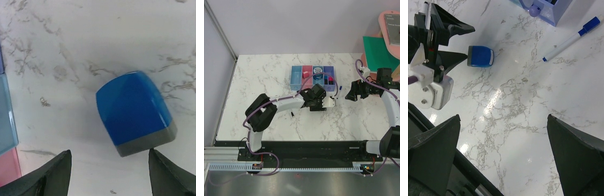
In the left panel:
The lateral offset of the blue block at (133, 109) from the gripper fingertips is 16 millimetres right.
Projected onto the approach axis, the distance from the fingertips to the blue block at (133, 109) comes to 16 millimetres.
